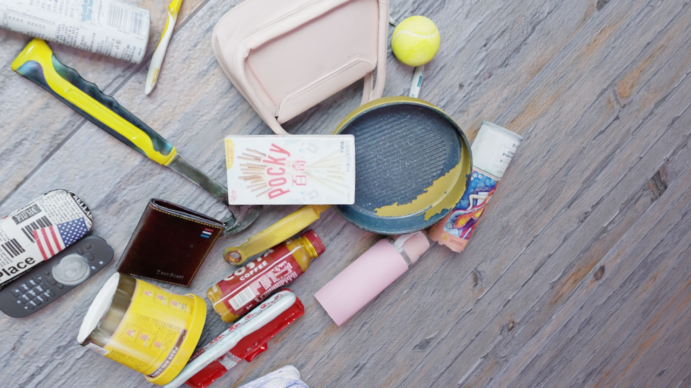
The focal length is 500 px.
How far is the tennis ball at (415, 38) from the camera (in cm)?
67.3
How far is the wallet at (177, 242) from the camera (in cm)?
62.6
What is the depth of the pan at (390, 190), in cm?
66.4
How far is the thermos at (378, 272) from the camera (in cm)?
79.0
